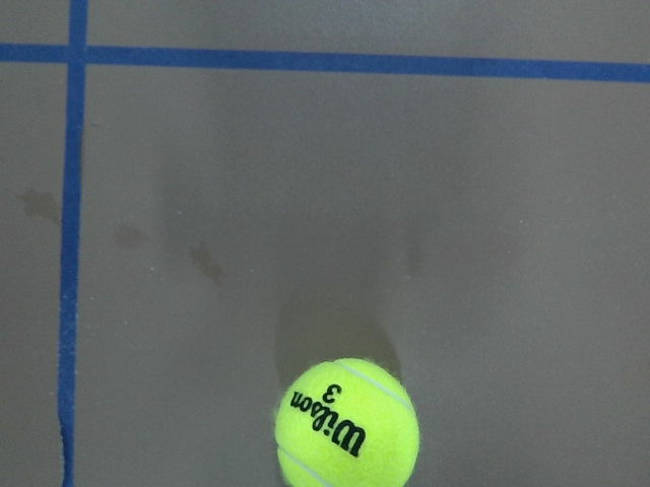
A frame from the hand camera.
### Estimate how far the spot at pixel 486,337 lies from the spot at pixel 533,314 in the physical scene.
Around 2.9 centimetres

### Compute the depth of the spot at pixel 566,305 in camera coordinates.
Around 26.2 centimetres

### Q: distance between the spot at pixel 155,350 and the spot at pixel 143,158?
Around 10.8 centimetres

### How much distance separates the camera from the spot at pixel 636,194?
Around 25.8 centimetres

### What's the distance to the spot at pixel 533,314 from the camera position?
Around 26.3 centimetres

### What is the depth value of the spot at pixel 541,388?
Around 26.5 centimetres

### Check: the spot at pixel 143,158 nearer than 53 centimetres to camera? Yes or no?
Yes

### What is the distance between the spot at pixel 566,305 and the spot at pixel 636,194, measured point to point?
Around 7.3 centimetres

